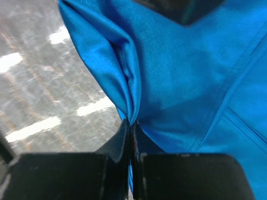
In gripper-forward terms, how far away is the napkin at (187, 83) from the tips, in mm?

18 millimetres

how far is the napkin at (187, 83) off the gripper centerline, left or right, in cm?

5 centimetres right

